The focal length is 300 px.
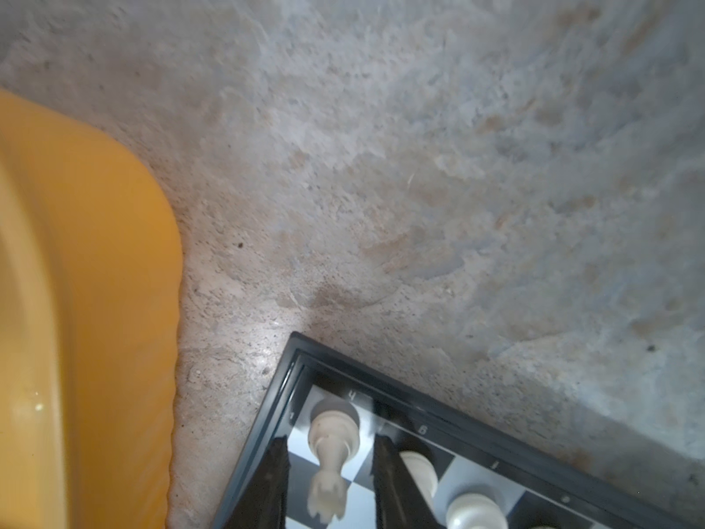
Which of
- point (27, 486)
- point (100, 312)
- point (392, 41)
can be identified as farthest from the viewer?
point (27, 486)

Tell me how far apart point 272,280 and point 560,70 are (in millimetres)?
115

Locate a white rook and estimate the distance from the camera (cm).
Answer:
(332, 435), 9.4 cm

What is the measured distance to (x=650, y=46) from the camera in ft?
0.332

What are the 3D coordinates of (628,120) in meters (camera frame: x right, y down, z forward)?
(0.087, -0.042, 0.104)

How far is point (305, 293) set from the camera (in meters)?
0.116

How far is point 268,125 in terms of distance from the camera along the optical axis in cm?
10.6

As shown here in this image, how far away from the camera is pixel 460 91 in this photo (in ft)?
0.340

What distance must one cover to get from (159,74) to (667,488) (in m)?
0.247

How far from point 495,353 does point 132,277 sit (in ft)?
0.413

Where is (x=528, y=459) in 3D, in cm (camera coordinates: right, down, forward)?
(6.0, 6.2, 10.2)

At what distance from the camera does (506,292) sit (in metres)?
0.114

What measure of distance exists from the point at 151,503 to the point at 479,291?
15.1 cm

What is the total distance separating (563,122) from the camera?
0.344 feet

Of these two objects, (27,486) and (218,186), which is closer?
(218,186)

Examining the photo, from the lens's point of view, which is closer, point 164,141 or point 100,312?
point 100,312

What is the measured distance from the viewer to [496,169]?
0.352 feet

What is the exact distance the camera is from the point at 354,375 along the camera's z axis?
0.098 metres
